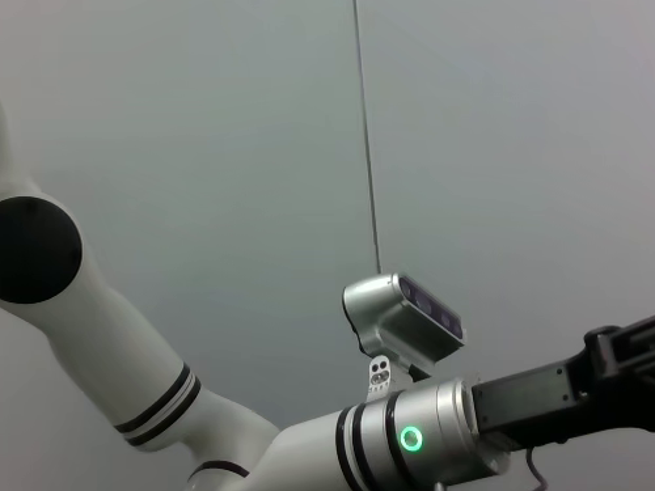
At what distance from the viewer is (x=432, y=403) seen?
0.488 meters

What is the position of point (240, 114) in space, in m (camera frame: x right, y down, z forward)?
(-0.089, -0.134, 0.802)

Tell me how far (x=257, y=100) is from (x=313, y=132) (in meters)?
0.066

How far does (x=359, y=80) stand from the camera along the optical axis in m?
0.807

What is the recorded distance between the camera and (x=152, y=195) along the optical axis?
2.607 ft

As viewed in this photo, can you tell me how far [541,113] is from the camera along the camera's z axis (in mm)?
813

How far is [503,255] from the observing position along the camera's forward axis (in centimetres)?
81.0

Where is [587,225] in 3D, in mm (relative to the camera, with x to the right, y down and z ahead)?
(262, -20, 813)

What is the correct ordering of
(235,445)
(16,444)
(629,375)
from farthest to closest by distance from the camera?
(16,444) → (235,445) → (629,375)

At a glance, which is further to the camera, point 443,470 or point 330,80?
point 330,80

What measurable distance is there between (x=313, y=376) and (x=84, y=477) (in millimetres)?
246

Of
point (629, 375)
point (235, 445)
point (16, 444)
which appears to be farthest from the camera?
point (16, 444)

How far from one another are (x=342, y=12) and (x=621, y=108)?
299 mm

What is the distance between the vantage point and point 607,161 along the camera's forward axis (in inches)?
32.06

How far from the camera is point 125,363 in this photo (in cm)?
52.5

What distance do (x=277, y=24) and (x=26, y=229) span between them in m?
0.410

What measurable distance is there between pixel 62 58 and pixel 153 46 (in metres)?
0.092

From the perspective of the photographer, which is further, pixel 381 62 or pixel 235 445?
pixel 381 62

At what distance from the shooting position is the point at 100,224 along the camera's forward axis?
0.789 meters

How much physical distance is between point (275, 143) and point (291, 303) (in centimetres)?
16.4

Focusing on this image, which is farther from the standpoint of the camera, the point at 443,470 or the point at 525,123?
the point at 525,123

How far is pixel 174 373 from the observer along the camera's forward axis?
54.8 centimetres

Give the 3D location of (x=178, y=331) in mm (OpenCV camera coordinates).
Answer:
(-149, 87, 792)
